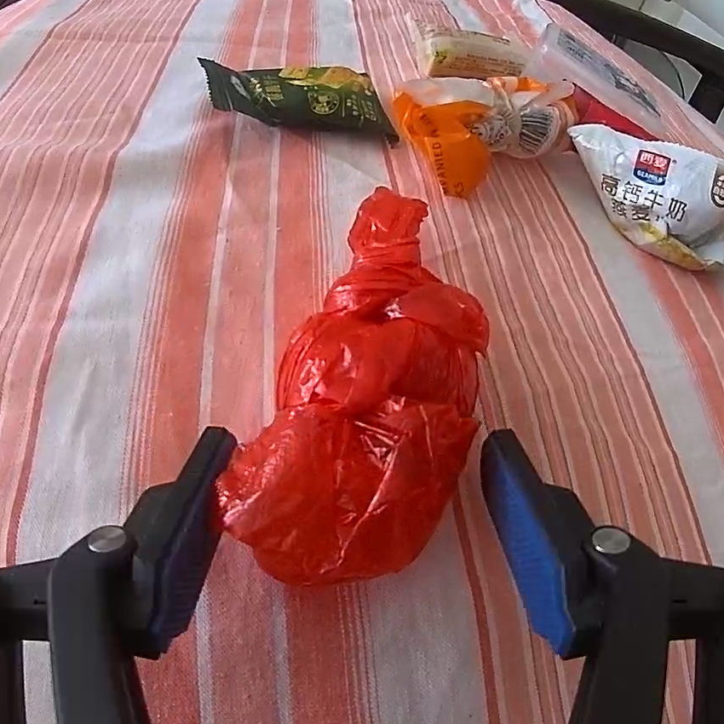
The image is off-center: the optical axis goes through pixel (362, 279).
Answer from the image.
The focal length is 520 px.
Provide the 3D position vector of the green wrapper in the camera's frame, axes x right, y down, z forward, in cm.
(-1.3, -8.2, 20.7)
